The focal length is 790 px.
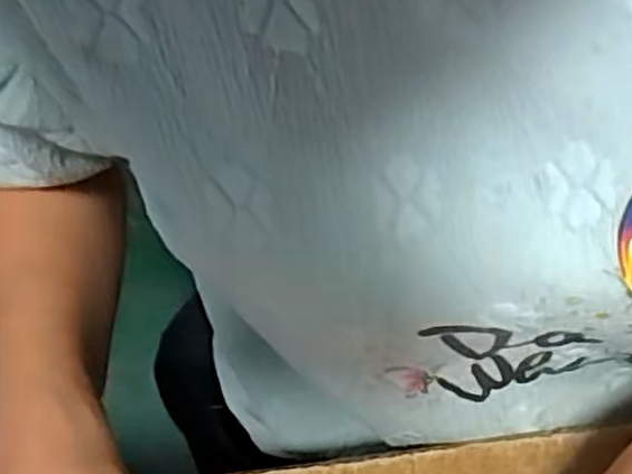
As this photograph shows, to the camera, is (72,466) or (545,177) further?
(72,466)

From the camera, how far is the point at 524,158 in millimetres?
216

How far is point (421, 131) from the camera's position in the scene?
0.219 m

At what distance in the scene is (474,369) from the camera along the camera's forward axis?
0.959 feet

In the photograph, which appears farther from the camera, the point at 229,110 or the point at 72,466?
the point at 72,466

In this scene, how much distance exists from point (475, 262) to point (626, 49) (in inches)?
2.76

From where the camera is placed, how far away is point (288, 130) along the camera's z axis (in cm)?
22.3

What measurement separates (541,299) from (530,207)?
0.031 meters

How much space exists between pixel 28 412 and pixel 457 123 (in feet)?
0.635

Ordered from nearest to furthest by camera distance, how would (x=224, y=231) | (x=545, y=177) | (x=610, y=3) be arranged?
(x=610, y=3), (x=545, y=177), (x=224, y=231)

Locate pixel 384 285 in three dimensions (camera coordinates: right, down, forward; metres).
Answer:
(0.021, 0.014, 0.237)

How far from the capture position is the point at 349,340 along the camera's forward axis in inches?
10.34

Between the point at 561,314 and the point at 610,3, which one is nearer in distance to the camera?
the point at 610,3

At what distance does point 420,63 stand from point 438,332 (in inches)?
3.47

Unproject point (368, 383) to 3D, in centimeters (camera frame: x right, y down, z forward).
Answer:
(1.9, 5.4, 28.9)

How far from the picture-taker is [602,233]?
8.55 inches

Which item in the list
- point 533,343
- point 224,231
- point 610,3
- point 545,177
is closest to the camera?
point 610,3

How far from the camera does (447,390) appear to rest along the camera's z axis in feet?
0.979

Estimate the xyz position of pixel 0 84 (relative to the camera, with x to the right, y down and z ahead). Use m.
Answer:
(-0.100, -0.048, 0.286)

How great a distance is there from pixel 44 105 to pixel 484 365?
178mm

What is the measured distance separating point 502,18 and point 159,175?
108 mm

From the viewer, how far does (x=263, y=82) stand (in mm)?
219

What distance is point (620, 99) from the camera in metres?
0.202
